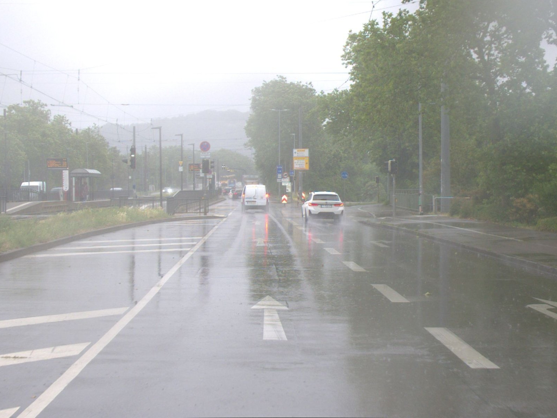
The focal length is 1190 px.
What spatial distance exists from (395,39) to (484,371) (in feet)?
120

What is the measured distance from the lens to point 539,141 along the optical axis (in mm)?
46126

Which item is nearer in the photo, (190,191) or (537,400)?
(537,400)

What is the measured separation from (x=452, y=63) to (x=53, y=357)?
31023mm

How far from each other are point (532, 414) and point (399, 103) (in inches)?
1595

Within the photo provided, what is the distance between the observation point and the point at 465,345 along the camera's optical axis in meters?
12.0

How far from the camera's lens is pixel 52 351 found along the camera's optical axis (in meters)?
11.1

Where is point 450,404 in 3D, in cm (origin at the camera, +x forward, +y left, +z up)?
(848, -122, -138)

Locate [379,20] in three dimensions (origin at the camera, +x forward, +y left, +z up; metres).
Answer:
(45.75, -3.87, 7.20)

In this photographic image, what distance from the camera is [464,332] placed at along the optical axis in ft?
42.1

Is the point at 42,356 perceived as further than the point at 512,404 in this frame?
Yes

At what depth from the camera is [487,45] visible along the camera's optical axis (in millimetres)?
45489

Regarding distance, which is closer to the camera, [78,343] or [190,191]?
[78,343]

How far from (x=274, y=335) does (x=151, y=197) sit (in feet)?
157

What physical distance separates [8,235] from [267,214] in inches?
1923

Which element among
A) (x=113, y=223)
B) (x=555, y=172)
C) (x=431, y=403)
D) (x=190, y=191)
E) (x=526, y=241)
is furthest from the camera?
(x=190, y=191)

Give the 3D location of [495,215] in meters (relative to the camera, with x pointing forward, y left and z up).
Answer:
(47.89, -8.70, -0.25)

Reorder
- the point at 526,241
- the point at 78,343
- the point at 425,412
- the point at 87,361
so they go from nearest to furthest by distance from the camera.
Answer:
the point at 425,412, the point at 87,361, the point at 78,343, the point at 526,241

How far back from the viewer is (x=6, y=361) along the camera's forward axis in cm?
1051

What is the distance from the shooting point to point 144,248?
92.0ft

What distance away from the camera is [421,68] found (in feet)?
151

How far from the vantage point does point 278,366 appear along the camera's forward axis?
408 inches

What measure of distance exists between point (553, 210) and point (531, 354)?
96.7 ft
